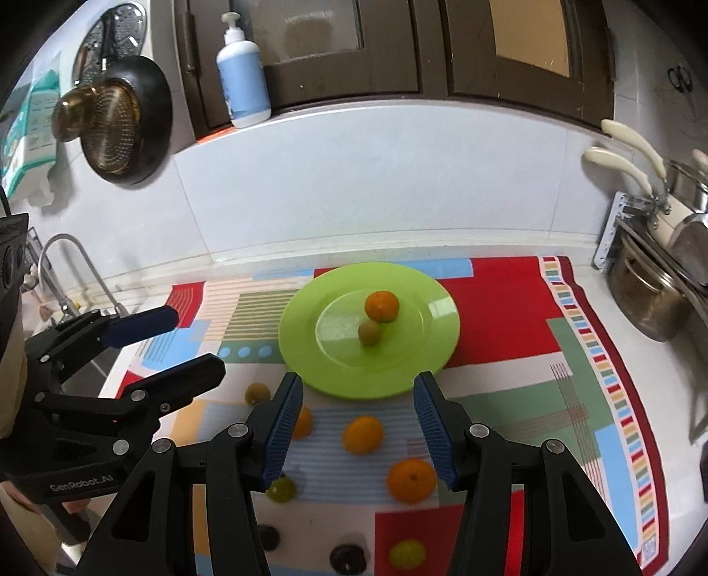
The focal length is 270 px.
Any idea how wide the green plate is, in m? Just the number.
0.215
